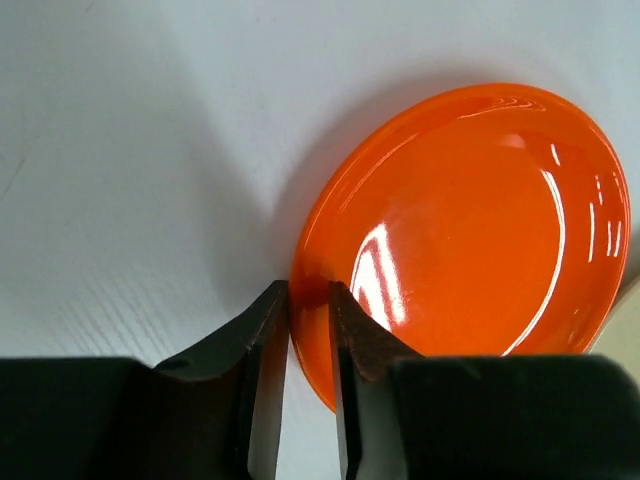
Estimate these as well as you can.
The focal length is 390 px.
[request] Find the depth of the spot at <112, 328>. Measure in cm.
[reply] 13.6 cm
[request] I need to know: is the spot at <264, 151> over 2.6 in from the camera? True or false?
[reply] true
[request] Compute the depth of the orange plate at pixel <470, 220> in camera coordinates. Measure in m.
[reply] 0.154 m
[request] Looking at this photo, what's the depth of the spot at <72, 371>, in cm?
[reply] 3.4 cm
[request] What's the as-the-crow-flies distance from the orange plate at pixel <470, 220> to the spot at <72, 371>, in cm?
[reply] 14.6 cm
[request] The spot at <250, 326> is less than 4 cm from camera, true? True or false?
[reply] false
